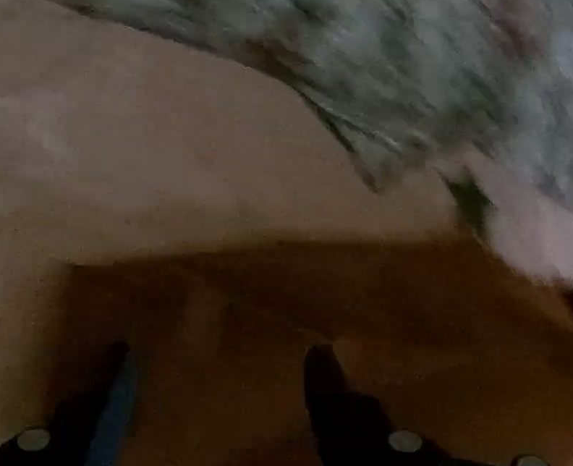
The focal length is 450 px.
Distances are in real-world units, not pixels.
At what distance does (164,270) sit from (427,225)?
14.9 cm

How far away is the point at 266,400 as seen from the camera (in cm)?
17.0

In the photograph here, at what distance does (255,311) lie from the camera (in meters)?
0.185

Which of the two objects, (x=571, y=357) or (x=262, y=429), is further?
(x=571, y=357)

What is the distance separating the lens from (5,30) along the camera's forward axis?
0.633 feet

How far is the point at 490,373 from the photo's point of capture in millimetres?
221

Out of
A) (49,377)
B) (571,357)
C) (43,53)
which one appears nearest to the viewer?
(49,377)

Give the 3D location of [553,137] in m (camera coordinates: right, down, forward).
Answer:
(0.197, -0.069, 0.279)

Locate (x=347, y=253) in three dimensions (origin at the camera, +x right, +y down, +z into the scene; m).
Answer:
(0.029, 0.010, 0.211)

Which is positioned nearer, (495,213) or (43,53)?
(43,53)

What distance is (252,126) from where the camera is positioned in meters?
0.229

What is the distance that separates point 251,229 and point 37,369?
11.2cm

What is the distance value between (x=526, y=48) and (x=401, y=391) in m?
0.208

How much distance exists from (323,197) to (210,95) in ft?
0.263

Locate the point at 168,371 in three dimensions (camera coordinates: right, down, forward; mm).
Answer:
(-44, 53, 160)

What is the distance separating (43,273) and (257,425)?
4.16 inches

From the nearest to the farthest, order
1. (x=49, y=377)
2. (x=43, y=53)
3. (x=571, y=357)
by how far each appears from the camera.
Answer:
1. (x=49, y=377)
2. (x=43, y=53)
3. (x=571, y=357)

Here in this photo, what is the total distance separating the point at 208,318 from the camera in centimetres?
17.6

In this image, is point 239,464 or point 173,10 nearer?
point 239,464

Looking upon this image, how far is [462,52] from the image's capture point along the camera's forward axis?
0.780 ft

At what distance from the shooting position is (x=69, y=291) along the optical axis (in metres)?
0.162

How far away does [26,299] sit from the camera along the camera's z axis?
154mm

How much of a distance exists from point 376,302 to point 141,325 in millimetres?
107
